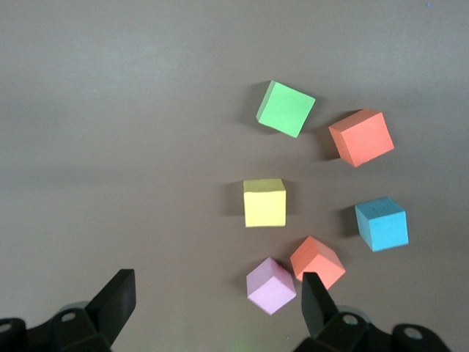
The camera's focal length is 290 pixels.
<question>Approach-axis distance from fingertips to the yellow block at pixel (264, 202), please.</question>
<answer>roughly 11.0 inches</answer>
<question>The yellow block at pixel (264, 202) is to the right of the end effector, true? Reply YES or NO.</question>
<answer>YES</answer>
